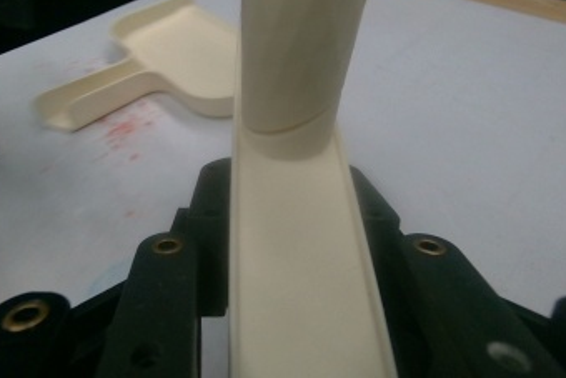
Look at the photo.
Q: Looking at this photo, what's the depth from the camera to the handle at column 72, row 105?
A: Approximately 24.3 cm.
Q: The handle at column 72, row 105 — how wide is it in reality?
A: Probably around 3.0 cm.
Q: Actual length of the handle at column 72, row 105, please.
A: About 8.2 cm.
